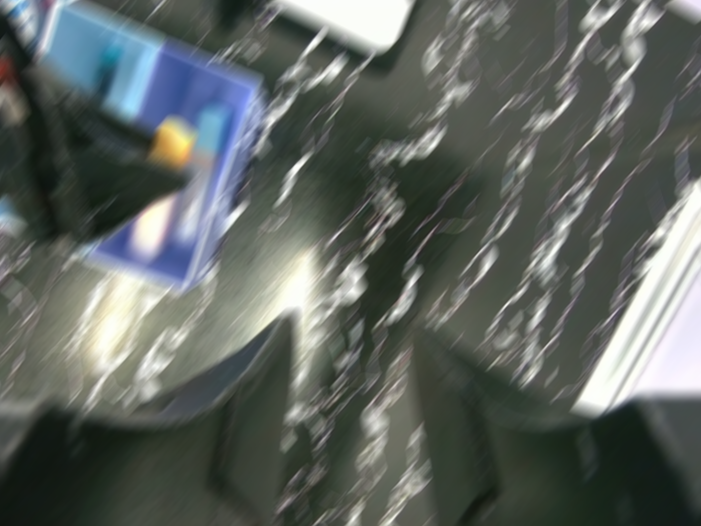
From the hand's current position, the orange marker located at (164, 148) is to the left.
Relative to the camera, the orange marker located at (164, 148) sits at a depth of 28.2 centimeters.
